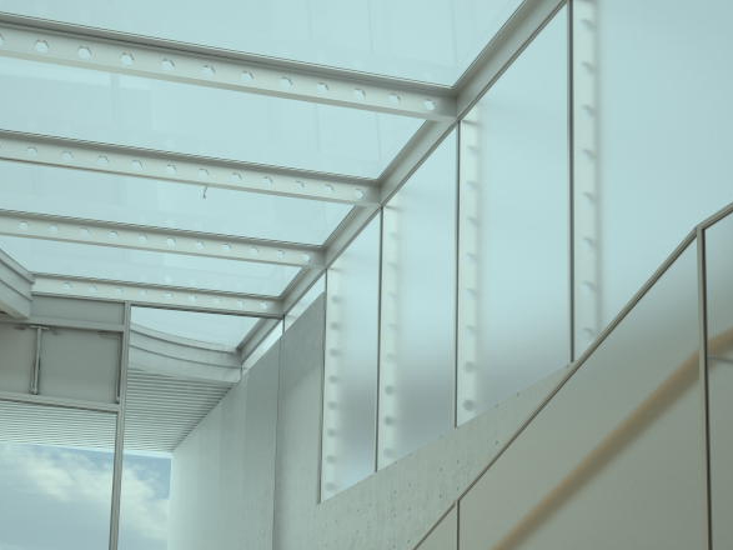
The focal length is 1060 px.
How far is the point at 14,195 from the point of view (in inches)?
423

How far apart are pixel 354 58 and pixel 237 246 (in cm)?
366

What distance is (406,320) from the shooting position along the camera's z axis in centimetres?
959

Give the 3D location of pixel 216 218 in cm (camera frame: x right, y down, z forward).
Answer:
(-154, -55, 1140)

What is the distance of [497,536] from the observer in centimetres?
386

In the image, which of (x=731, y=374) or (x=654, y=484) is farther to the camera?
(x=654, y=484)

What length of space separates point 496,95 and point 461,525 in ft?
16.4

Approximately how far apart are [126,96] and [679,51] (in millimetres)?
4575

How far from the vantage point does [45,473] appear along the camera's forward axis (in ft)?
39.1

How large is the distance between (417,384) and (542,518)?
18.1ft

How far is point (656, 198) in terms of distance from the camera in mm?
6238

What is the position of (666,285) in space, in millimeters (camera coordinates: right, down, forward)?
(866, 39, 3189)

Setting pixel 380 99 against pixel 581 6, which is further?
pixel 380 99

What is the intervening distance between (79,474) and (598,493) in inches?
386

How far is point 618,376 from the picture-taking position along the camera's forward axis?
3.32 metres

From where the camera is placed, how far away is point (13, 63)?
8601 mm

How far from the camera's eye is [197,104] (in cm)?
927

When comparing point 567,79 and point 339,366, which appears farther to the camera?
point 339,366

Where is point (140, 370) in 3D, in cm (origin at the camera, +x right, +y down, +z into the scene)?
(-270, 112, 1279)

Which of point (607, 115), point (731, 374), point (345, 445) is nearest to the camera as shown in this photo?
point (731, 374)

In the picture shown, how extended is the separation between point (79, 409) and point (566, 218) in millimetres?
7193

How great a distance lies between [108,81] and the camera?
8.90 m

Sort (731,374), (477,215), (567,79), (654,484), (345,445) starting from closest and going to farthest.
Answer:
(731,374)
(654,484)
(567,79)
(477,215)
(345,445)
